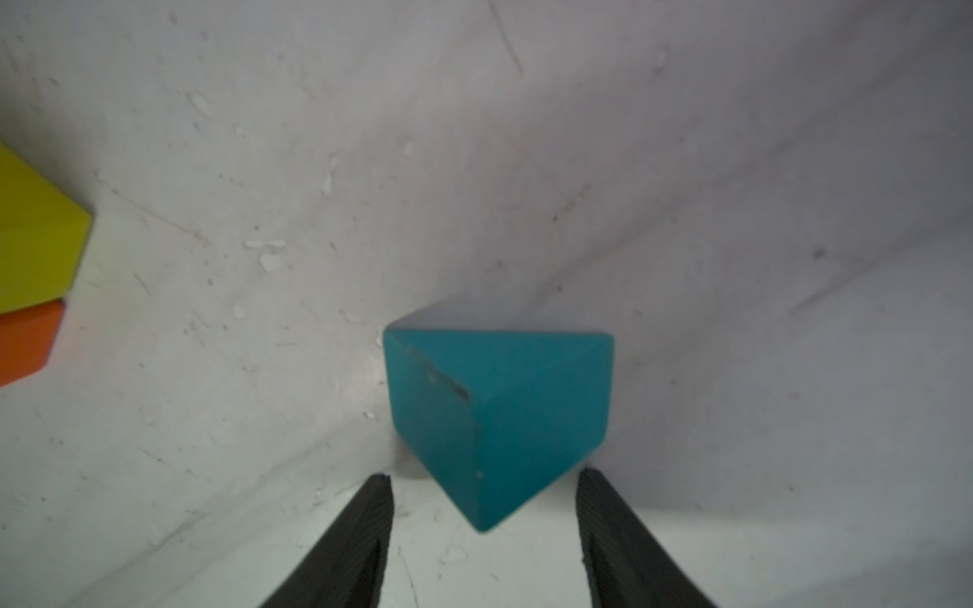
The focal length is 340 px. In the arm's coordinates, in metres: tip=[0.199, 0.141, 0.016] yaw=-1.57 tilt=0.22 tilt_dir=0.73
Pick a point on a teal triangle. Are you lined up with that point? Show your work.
Teal triangle: at (500, 411)
Going straight down, the gripper lands at: (485, 475)
Error right in the picture ≈ 0.007 m
Error up in the picture ≈ 0.039 m
Picture right, in the arm's axes = (cos(yaw), sin(yaw)) = (cos(-1.57), sin(-1.57)) = (0.001, -1.000)
Picture up, in the arm's axes = (-sin(yaw), cos(yaw)) = (1.000, 0.001)
Move = error right * picture right + error up * picture up = 0.007 * (0.001, -1.000) + 0.039 * (1.000, 0.001) = (0.039, -0.007) m
New position = tip + move = (0.199, 0.141) + (0.039, -0.007) = (0.238, 0.134) m
Length of the move = sqrt(0.039^2 + (-0.007)^2) = 0.040 m
Lined up (within 0.02 m)? 0.040 >= 0.02, so no
